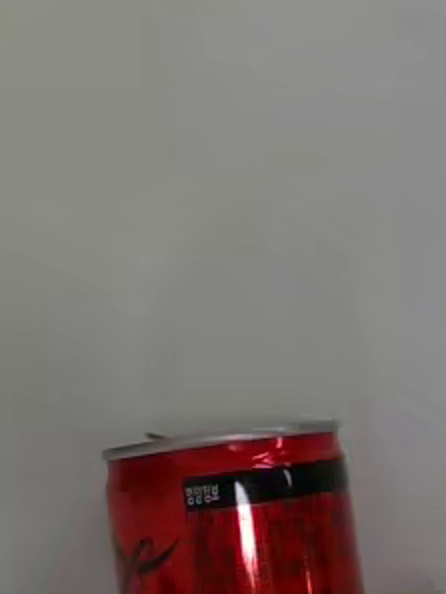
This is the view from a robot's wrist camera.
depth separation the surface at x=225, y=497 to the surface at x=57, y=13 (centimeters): 8.4
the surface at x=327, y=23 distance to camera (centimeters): 21.0
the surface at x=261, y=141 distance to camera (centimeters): 20.8
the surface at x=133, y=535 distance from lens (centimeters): 15.1
